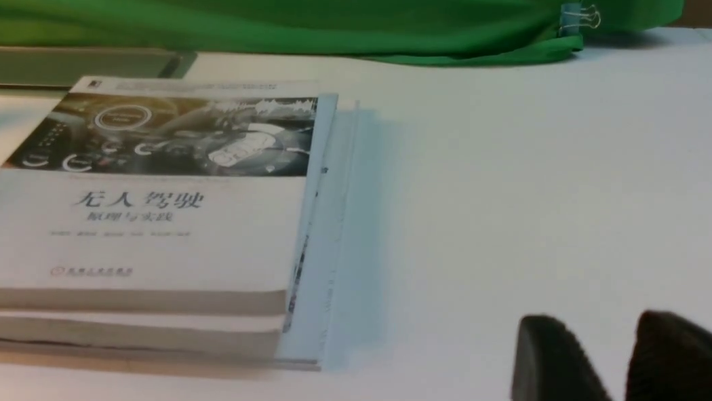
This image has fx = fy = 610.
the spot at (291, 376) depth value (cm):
28
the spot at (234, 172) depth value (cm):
35
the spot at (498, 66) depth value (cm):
54
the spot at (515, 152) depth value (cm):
42
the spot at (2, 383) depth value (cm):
28
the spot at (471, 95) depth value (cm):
50
